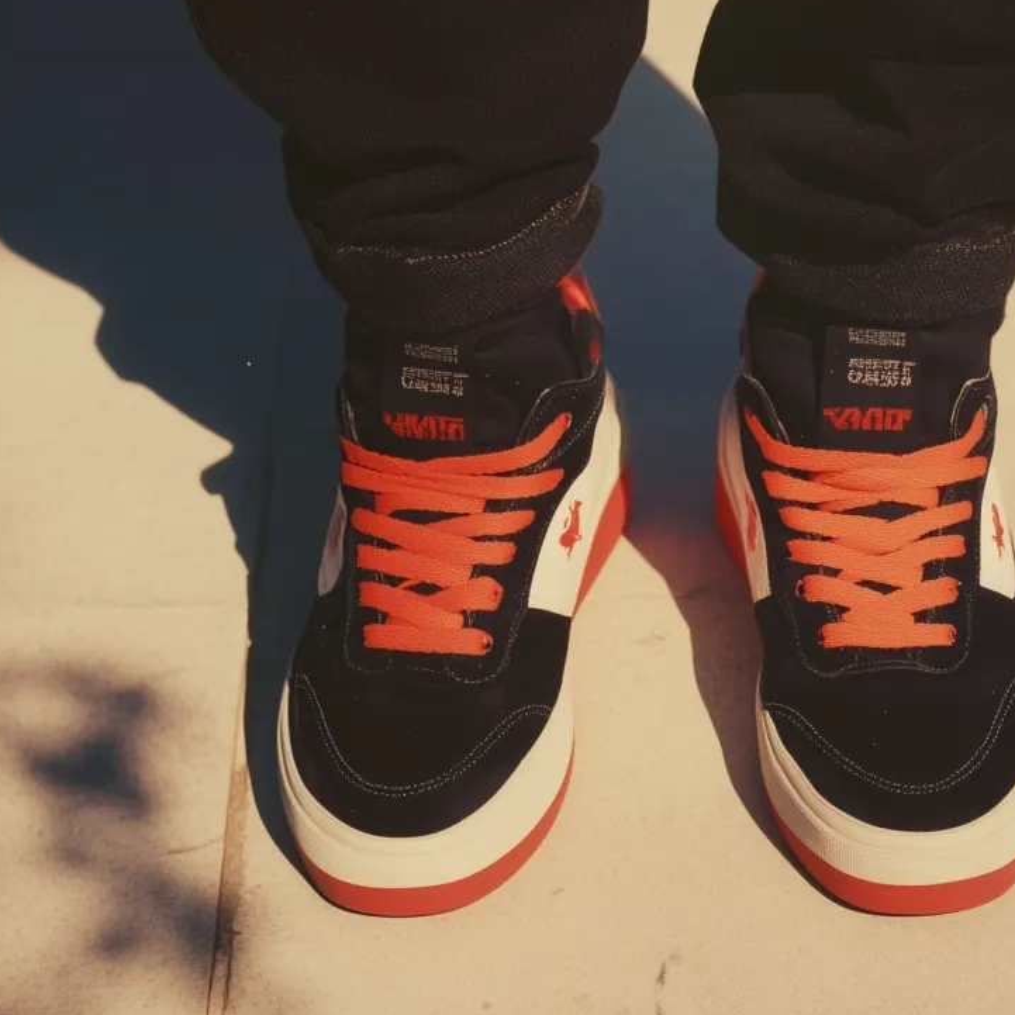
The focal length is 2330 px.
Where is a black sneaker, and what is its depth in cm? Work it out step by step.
Position in the image: (451, 606)
Edges: (383, 912), (559, 286)
Apparent size = sqrt((559 - 383)^2 + (912 - 286)^2) = 650 px
Physical size ≈ 23.5 cm
Distance = focal length * physical size / apparent size = 2330 * 23.5 / 650 = 84.2 cm
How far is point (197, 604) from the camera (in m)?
0.94
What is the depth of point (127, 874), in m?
0.86
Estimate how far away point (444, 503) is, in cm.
84.4
